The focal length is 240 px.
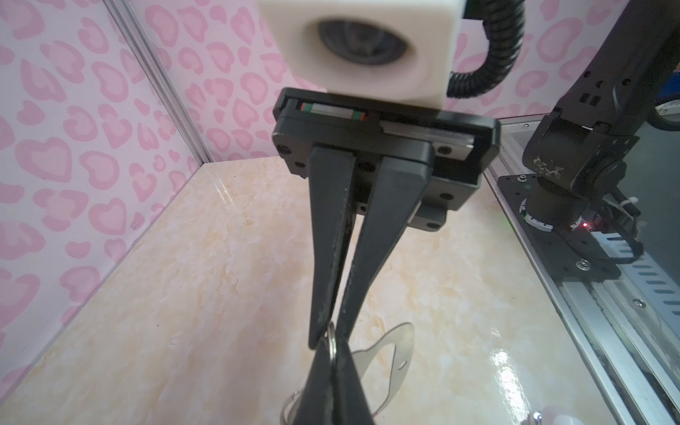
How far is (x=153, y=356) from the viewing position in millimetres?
322

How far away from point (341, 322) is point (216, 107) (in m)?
0.712

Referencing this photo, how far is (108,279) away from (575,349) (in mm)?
699

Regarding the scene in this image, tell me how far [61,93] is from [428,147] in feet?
2.087

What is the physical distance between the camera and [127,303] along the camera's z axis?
391 millimetres

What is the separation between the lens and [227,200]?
1.809 ft

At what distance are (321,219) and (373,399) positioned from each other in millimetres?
244

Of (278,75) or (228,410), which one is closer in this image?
(228,410)

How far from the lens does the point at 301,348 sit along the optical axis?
0.304 meters

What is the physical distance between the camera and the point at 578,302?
29.7 centimetres

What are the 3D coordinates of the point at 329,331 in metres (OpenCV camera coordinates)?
(-0.004, 0.045, 0.098)

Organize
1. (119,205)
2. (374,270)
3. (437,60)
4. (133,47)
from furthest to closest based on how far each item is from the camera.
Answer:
1. (133,47)
2. (119,205)
3. (374,270)
4. (437,60)

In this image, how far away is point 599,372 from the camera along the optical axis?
0.820ft

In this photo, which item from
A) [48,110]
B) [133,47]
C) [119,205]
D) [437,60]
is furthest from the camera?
[133,47]

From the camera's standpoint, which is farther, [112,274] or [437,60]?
[112,274]

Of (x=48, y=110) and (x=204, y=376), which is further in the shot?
(x=48, y=110)

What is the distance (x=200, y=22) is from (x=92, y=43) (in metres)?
0.208

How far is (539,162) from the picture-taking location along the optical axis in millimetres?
317

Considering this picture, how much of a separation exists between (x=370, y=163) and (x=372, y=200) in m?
0.019

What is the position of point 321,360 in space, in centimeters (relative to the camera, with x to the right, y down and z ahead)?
(-0.6, 4.5, 7.9)

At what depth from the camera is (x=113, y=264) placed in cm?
47.5

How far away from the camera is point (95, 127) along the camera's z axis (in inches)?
18.09

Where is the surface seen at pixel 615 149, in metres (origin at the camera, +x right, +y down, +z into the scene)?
(0.291, -0.063, 0.268)
